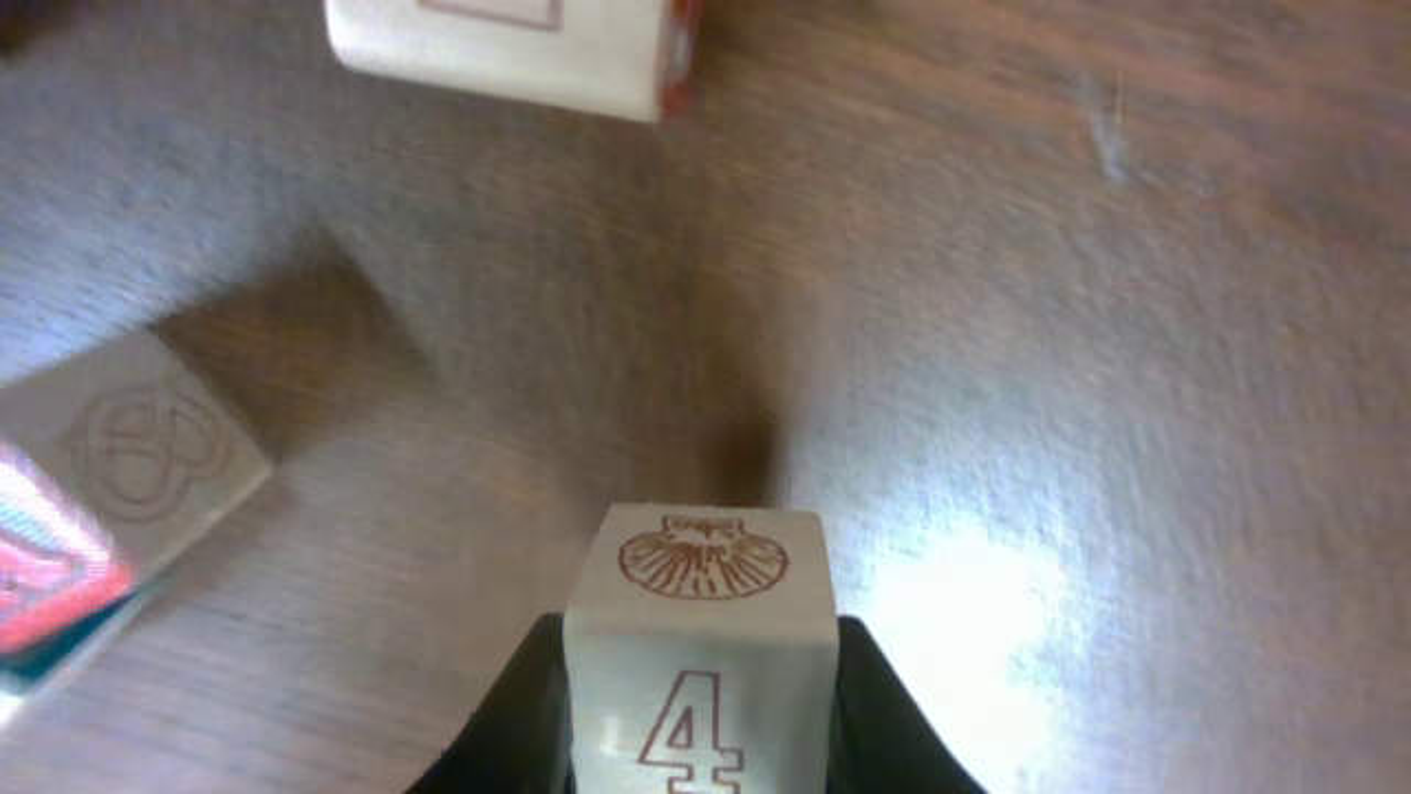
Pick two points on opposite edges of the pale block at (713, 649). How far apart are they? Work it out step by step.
Real size ≈ 2.8 cm
Edges: (565, 649), (836, 649)
Apparent size = 836 − 565 = 271 px
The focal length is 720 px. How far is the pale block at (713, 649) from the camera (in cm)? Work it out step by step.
Depth = focal length × real size ÷ apparent size = 720 × 2.8 ÷ 271 = 7.4 cm
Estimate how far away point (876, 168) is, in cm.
9.8
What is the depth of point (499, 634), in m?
0.136
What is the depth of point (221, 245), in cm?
10.8
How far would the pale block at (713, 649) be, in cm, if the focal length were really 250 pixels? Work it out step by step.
Depth = focal length × real size ÷ apparent size = 250 × 2.8 ÷ 271 = 2.6 cm
